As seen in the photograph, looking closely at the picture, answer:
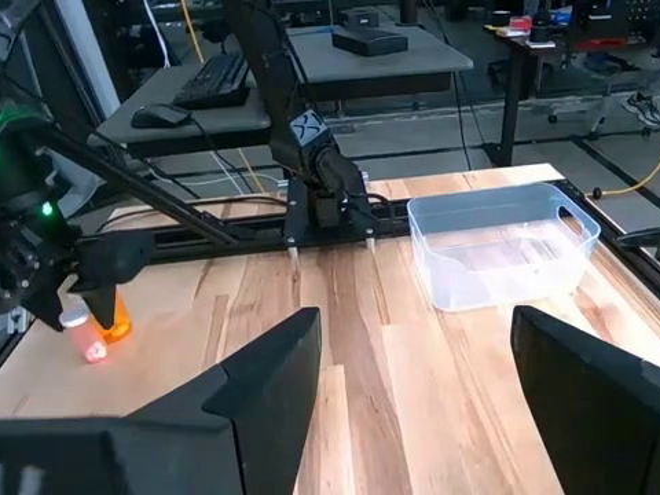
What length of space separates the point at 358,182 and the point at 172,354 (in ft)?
1.118

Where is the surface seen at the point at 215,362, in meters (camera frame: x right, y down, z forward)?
(-0.114, 0.116, 0.464)

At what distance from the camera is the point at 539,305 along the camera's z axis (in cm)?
47.1

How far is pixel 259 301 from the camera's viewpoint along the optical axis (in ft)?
1.759

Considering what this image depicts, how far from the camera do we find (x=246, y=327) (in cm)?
50.1

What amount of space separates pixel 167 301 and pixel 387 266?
26.9 centimetres

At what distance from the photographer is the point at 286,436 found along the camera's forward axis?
8.0 cm

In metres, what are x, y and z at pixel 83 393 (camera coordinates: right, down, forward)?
(-0.234, 0.140, 0.451)

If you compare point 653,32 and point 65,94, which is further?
point 65,94

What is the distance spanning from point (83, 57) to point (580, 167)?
10.209 feet

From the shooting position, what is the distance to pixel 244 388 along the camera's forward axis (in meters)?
0.068

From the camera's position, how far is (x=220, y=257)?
24.38 inches

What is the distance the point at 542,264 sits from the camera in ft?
1.487

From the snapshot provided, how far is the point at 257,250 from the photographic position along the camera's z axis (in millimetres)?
617

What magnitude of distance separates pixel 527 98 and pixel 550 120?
350 mm

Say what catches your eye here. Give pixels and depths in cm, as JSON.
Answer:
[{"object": "orange bottles", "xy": [110, 334], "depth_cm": 50.3}]

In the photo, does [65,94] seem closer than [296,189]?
No

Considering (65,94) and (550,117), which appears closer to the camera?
(65,94)
